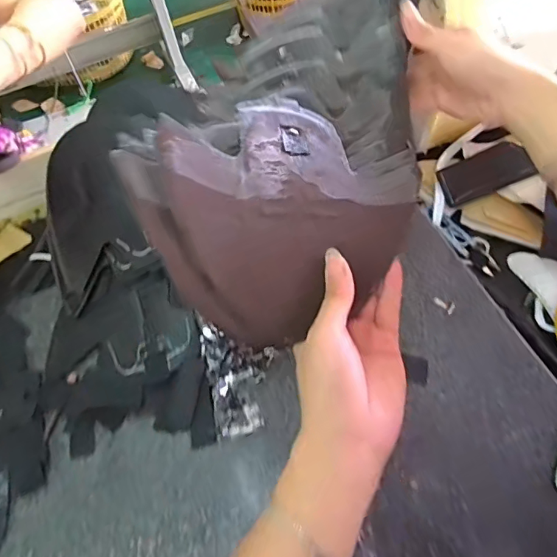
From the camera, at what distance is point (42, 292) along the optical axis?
0.51 meters

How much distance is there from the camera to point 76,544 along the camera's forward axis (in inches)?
16.05

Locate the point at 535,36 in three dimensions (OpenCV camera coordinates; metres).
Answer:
(0.287, -0.271, 0.493)

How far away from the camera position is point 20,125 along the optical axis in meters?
1.49

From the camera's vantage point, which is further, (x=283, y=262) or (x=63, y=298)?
(x=63, y=298)

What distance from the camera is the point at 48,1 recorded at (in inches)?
21.72

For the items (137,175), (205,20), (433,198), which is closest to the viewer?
(137,175)

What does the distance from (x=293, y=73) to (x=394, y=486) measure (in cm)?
35.3

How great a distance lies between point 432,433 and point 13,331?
0.40 metres

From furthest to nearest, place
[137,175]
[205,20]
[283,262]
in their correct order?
[205,20]
[283,262]
[137,175]

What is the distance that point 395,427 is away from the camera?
321 mm

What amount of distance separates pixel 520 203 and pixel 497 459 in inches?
9.72

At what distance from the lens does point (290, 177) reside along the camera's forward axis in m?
0.34

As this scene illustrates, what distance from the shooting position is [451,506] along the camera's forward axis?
39.9 centimetres

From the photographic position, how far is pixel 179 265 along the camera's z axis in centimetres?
31.3

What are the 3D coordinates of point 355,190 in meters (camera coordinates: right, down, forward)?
(0.058, -0.069, 0.355)

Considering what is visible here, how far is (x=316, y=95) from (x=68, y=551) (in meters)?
0.41

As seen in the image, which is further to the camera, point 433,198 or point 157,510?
point 433,198

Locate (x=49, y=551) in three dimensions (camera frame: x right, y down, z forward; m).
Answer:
(-0.173, 0.198, 0.407)

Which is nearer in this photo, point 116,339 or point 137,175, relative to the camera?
point 137,175

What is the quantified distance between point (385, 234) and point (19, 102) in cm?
166.5

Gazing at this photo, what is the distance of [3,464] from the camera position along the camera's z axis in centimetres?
43.0

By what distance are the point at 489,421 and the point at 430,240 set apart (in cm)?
17.4
